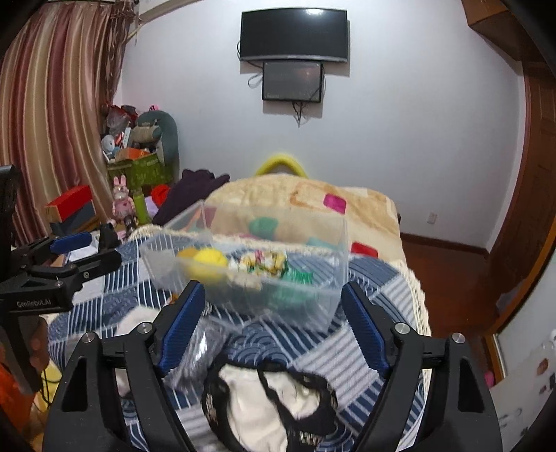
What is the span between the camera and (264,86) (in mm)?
1193

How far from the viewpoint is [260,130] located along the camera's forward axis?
56.65 inches

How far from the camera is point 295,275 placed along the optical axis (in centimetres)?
27.0

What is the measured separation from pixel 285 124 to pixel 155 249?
137.6 cm

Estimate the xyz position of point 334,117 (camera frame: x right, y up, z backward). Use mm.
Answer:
(422, 765, -1269)

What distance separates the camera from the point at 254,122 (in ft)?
4.649

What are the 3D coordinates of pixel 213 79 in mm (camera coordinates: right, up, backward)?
(-442, 1143, -1287)

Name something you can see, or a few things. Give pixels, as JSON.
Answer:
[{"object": "tv", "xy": [294, 35]}]

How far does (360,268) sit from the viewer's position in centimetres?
29.2

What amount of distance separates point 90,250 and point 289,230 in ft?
2.754

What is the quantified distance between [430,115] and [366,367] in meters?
1.644

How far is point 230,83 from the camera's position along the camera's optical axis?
1.288m

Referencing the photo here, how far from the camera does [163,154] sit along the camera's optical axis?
147.6 centimetres

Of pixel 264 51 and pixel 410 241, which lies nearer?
pixel 264 51

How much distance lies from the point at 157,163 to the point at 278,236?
1.559m

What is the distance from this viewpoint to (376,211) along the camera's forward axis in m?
0.725

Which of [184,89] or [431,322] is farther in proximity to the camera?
[184,89]

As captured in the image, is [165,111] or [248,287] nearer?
[248,287]
